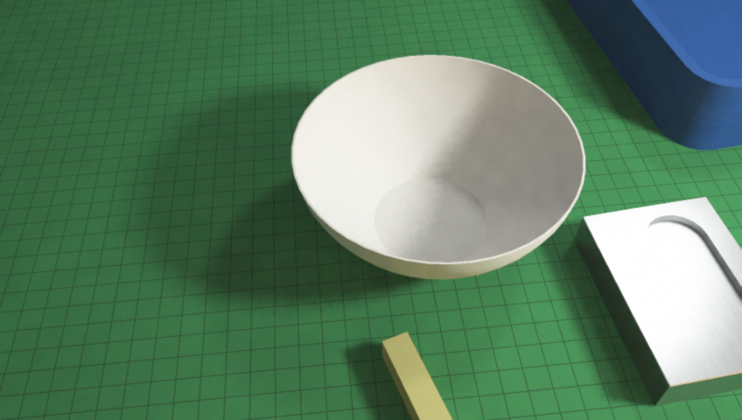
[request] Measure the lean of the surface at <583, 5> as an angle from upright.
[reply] ~0°
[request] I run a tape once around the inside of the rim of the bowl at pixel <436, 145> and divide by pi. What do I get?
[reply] ~169 mm
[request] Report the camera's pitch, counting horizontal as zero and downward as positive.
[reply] ~50°
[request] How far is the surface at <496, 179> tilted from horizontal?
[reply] ~46°
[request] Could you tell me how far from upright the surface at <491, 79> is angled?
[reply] ~14°
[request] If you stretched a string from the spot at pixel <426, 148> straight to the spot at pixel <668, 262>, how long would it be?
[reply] ~173 mm
